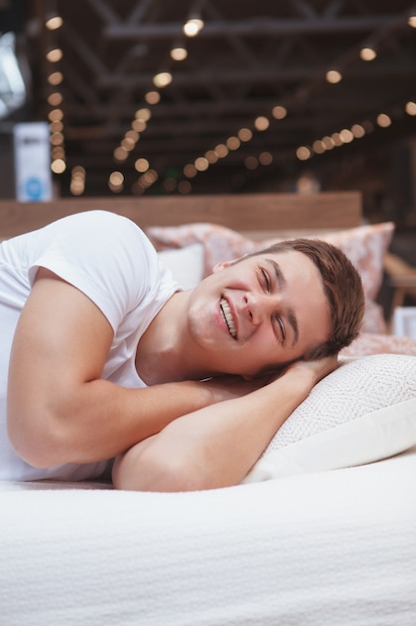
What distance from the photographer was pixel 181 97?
50.4ft

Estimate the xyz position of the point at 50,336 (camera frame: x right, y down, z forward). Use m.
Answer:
(-0.26, 0.04, 1.39)

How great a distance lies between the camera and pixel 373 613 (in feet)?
4.15

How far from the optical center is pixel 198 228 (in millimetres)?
3131

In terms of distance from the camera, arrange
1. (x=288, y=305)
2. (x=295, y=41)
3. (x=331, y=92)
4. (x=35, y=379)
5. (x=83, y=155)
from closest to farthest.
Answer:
1. (x=35, y=379)
2. (x=288, y=305)
3. (x=295, y=41)
4. (x=331, y=92)
5. (x=83, y=155)

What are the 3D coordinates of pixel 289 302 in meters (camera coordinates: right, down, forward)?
(0.16, -0.02, 1.67)

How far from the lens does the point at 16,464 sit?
1606mm

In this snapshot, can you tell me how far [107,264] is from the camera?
1505mm

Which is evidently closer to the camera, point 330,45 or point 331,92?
point 330,45

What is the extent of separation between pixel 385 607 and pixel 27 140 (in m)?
3.34

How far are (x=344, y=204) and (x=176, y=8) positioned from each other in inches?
322

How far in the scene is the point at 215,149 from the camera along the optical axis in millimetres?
22919

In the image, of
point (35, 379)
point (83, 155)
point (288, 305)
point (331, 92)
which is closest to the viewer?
point (35, 379)

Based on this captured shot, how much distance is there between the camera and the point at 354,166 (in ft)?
77.2

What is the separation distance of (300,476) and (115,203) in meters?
2.31

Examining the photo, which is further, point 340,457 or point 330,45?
point 330,45

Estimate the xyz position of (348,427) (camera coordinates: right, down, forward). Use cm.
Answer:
(26, 21, 155)

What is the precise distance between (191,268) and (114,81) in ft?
29.8

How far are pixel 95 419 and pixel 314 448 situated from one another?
41 cm

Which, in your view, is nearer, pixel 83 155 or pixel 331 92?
pixel 331 92

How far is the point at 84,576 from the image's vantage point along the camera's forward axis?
1221 millimetres

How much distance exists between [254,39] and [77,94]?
4.82 metres

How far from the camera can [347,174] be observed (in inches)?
956
